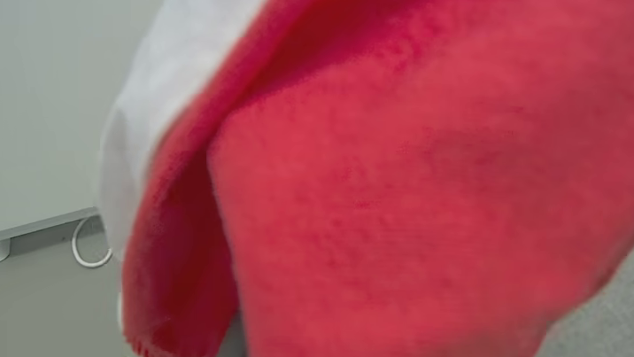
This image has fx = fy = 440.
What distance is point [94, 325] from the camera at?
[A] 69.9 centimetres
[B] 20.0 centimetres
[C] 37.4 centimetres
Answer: [A]
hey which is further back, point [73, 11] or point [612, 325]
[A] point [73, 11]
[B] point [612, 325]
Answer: [A]
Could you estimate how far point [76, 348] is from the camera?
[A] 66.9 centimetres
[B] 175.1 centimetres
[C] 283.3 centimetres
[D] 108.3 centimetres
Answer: [A]
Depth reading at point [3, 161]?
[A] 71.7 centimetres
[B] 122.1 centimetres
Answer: [A]
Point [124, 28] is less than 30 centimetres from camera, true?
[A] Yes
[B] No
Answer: [B]
